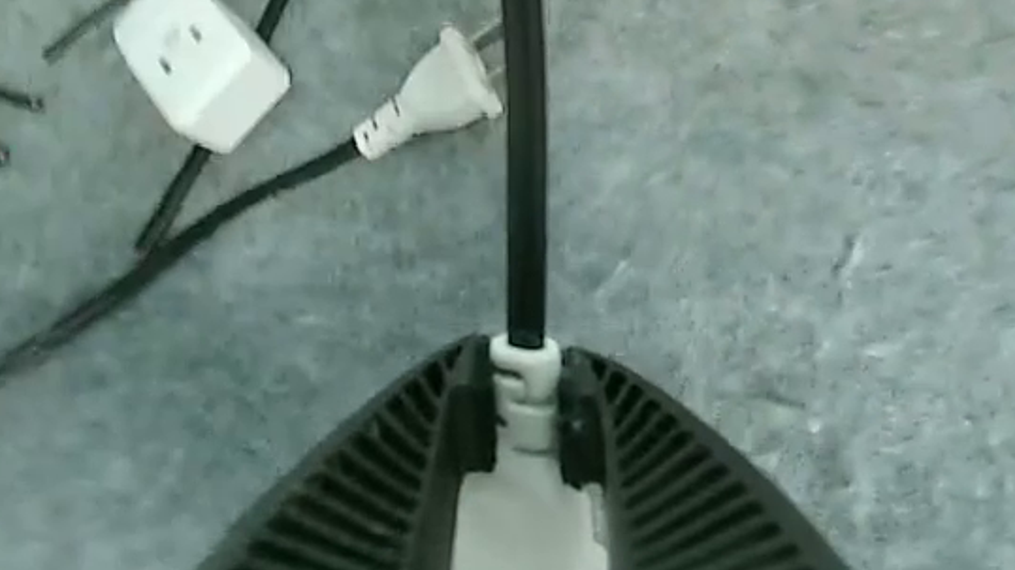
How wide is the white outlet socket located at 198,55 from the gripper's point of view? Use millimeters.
32 mm
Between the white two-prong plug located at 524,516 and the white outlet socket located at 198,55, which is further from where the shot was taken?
the white outlet socket
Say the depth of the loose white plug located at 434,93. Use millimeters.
217 mm
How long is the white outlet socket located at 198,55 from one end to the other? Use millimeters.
52 mm
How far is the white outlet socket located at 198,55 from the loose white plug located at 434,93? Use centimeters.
7 cm
